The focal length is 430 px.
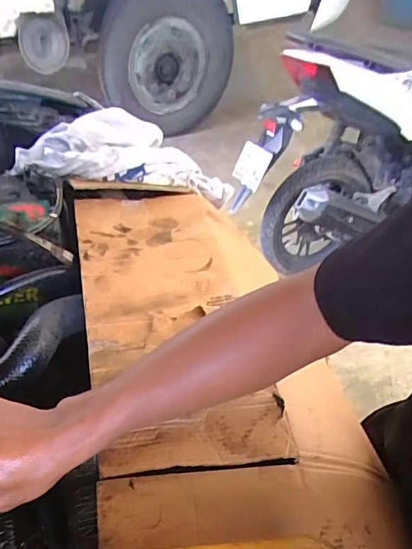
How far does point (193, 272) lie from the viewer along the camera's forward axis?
2.023 ft

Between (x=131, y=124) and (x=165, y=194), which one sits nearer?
(x=165, y=194)

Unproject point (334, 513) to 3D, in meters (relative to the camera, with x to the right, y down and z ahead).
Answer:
(0.124, 0.223, 0.369)

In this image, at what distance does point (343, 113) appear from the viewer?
2.155 m

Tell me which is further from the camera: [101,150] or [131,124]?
[131,124]

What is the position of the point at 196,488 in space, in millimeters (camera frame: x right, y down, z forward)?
(-6, 199, 362)

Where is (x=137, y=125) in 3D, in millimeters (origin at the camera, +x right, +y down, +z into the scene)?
(-126, -226, 852)

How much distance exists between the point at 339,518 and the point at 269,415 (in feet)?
0.389

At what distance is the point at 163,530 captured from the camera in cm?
33.6

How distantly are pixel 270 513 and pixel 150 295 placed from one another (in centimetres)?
30.9

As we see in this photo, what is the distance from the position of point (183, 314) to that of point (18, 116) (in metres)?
0.525

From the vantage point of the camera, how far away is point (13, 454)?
307mm

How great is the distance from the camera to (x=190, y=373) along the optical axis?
1.271 ft

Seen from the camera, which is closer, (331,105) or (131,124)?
(131,124)

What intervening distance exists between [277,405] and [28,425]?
0.253m

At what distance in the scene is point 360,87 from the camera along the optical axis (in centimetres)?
208.7

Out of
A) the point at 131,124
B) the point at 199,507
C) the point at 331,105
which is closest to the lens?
the point at 199,507

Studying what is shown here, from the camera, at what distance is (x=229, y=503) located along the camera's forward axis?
360 mm

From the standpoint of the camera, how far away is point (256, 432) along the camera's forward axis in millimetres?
411

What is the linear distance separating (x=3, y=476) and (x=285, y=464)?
0.260 metres

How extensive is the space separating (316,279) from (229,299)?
0.192 metres

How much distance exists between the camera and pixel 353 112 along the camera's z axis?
7.157 feet

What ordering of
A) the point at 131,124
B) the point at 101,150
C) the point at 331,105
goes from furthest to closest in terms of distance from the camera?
the point at 331,105 → the point at 131,124 → the point at 101,150
